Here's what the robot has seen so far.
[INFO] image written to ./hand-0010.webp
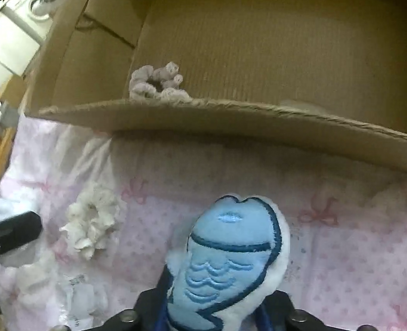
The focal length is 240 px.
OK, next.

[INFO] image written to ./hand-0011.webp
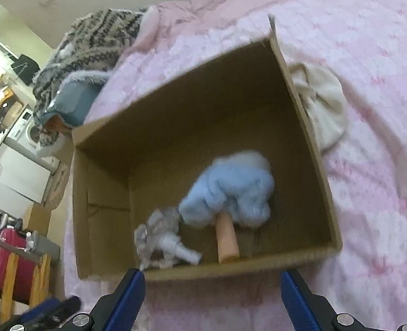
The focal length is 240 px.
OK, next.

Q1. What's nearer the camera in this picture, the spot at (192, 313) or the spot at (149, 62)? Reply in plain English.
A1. Comparing how far the spot at (192, 313) and the spot at (149, 62) are from the camera, the nearer is the spot at (192, 313).

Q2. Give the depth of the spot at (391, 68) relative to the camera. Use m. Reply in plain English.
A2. The depth of the spot at (391, 68) is 0.266 m.

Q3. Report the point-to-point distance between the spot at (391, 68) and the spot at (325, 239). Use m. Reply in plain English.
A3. The straight-line distance between the spot at (391, 68) and the spot at (325, 239) is 0.302 m.

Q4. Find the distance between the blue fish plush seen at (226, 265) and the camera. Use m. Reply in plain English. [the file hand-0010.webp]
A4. The z-distance from the camera to the blue fish plush seen at (226, 265) is 0.079 m.

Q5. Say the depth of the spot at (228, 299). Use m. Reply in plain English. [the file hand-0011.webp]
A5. Relative to the camera, the spot at (228, 299) sits at a depth of 0.216 m.

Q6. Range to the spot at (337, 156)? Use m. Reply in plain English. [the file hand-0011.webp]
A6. The spot at (337, 156) sits 0.252 m from the camera.

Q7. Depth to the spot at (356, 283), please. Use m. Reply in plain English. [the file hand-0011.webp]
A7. The camera sees the spot at (356, 283) at a depth of 0.154 m.

